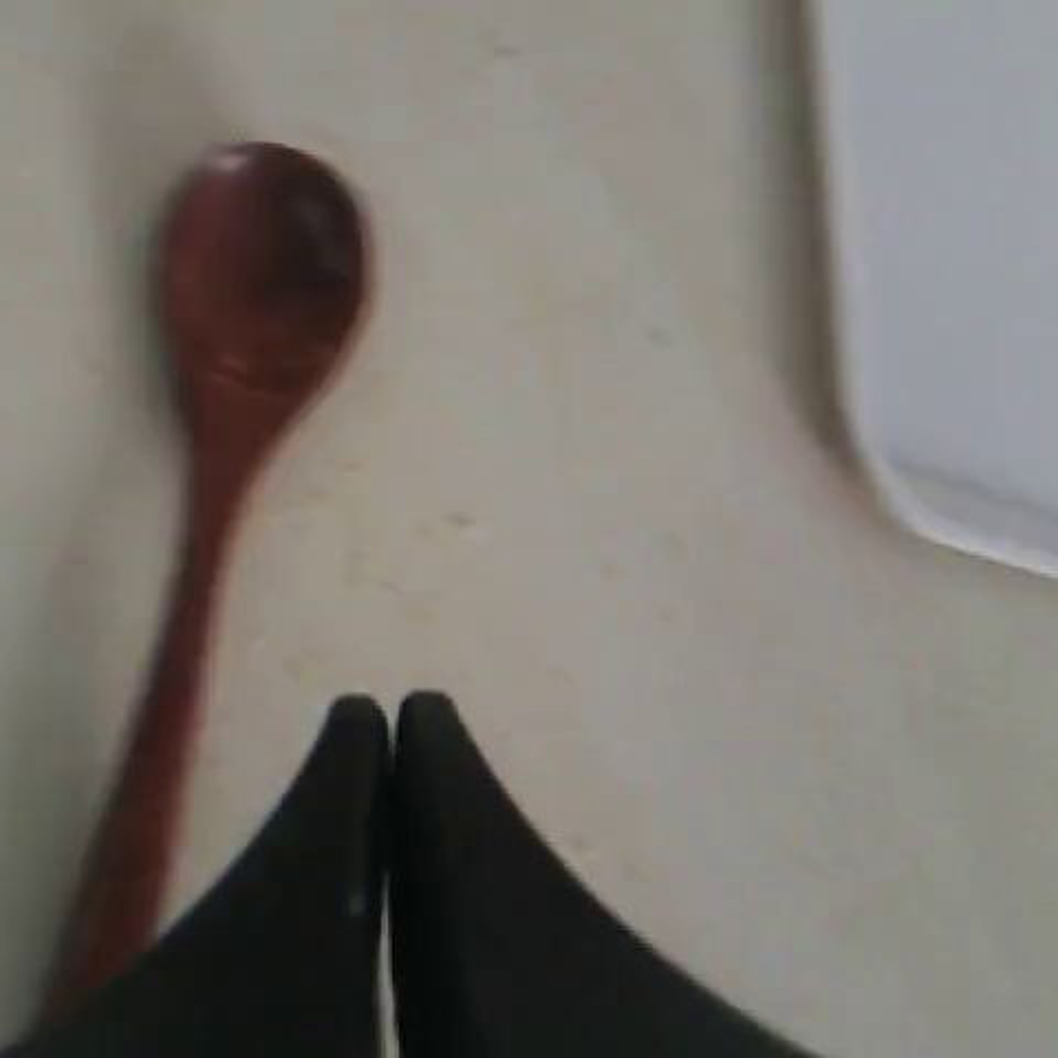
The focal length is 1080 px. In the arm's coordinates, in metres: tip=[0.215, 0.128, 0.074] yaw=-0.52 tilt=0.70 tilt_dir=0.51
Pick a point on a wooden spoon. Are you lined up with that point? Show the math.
Wooden spoon: pixel (261, 247)
Where the gripper would land, going straight down: (195, 755)
Gap right in the image ≈ 0.005 m
Gap up in the image ≈ 0.097 m
Image right, in the arm's axes = (cos(yaw), sin(yaw)) = (cos(-0.52), sin(-0.52)) = (0.868, -0.497)
Image up, in the arm's axes = (-sin(yaw), cos(yaw)) = (0.497, 0.868)
Move = gap right × image right + gap up × image up = 0.005 × (0.868, -0.497) + 0.097 × (0.497, 0.868) = (0.053, 0.082) m
Goal = tip + move = (0.215, 0.128) + (0.053, 0.082) = (0.268, 0.210) m
Length of the move = √(0.053² + 0.082²) = 0.098 m
Lined up (within 0.02 m)? 0.098 ≥ 0.02, so no
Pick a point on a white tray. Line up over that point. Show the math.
White tray: pixel (966, 109)
Where the gripper would land, going straight down: (195, 755)
Gap right in the image ≈ 0.246 m
Gap up in the image ≈ 0.206 m
Image right, in the arm's axes = (cos(yaw), sin(yaw)) = (cos(-0.52), sin(-0.52)) = (0.868, -0.497)
Image up, in the arm's axes = (-sin(yaw), cos(yaw)) = (0.497, 0.868)
Move = gap right × image right + gap up × image up = 0.246 × (0.868, -0.497) + 0.206 × (0.497, 0.868) = (0.316, 0.057) m
Goal = tip + move = (0.215, 0.128) + (0.316, 0.057) = (0.531, 0.185) m
Length of the move = √(0.316² + 0.057²) = 0.321 m
Already lined up (within 0.02 m)? 0.321 ≥ 0.02, so no
